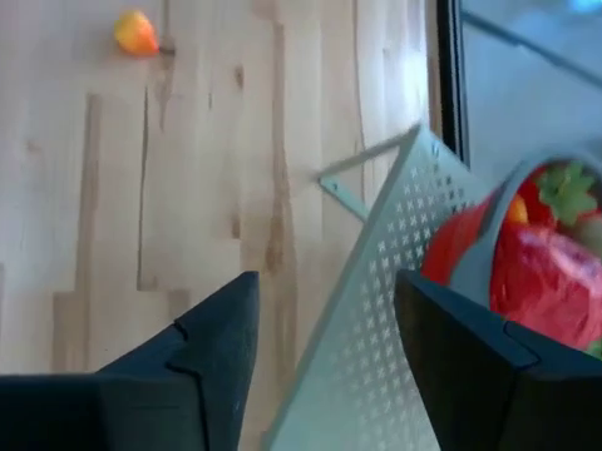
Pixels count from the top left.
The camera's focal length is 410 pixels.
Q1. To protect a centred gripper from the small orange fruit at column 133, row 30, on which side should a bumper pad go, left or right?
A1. Left.

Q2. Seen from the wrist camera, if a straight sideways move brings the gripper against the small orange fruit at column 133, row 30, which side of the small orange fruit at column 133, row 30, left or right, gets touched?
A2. Right.

